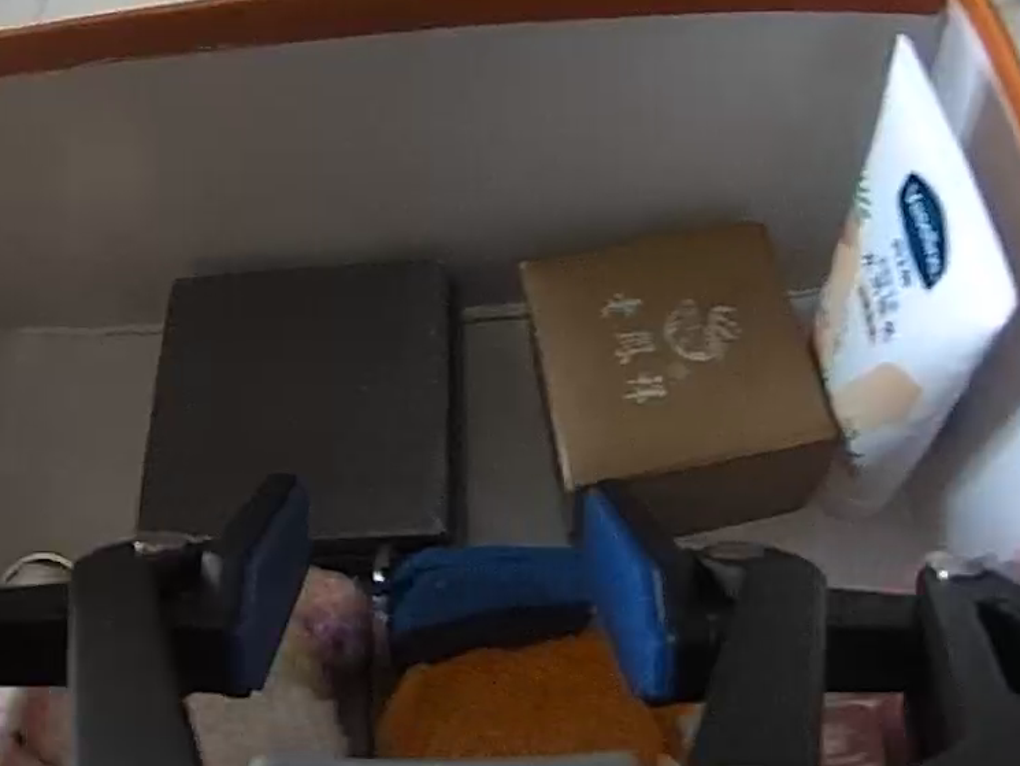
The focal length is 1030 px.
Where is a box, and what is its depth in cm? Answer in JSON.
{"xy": [682, 388], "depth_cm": 20.8}
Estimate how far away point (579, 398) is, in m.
0.211
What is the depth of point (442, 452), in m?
0.215
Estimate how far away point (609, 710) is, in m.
0.159
